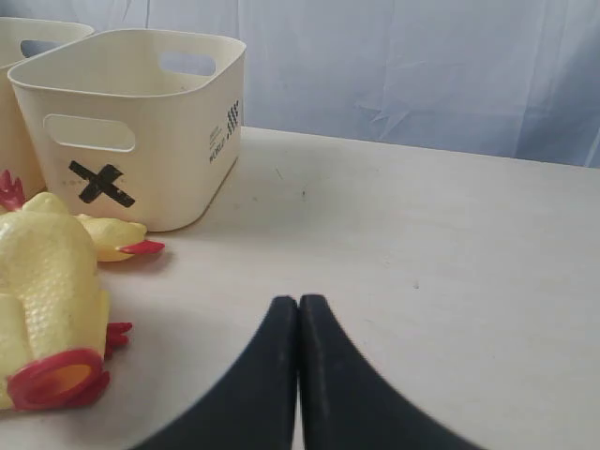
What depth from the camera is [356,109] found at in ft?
2.604

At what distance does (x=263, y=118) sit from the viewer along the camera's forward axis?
0.837 metres

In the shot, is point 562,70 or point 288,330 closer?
point 288,330

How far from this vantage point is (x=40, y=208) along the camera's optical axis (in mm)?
303

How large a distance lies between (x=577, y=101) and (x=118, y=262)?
69.8 centimetres

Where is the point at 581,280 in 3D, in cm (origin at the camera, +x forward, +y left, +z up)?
(42.6, -25.9, -6.8)

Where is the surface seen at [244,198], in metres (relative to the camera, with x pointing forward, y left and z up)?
(0.521, 0.061, 0.009)

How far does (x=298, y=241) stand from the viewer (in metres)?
0.456

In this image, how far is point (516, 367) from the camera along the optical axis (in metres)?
0.338

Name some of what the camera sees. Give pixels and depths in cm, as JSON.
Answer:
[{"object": "chicken", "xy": [46, 291], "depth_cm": 27.6}]

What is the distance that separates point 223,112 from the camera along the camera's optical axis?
486 mm

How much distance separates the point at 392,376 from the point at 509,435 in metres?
0.078

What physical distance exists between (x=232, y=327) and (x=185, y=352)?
40 millimetres

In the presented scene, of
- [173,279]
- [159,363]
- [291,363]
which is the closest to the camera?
[291,363]

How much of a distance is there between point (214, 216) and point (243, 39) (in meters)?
0.410

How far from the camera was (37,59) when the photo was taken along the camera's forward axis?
1.471ft

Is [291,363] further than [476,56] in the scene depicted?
No

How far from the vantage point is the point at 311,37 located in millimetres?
752
